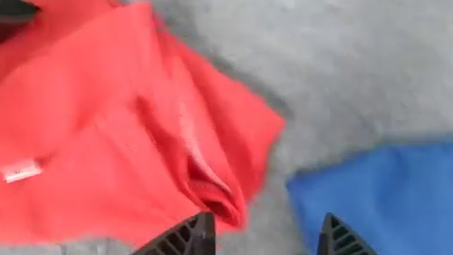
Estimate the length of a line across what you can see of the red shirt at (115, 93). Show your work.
True span: about 14.0 cm
Opposite edges: (115, 1), (115, 238)
Apparent span = 238 - 1 = 237 px
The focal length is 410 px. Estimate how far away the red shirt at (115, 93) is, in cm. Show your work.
Depth = focal length * true span / apparent span = 410 * 14.0 / 237 = 24.2 cm
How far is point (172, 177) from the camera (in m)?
0.22
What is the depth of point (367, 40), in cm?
27.6
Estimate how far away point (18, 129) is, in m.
0.23
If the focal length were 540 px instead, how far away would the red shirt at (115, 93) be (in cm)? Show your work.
Depth = focal length * true span / apparent span = 540 * 14.0 / 237 = 31.9 cm
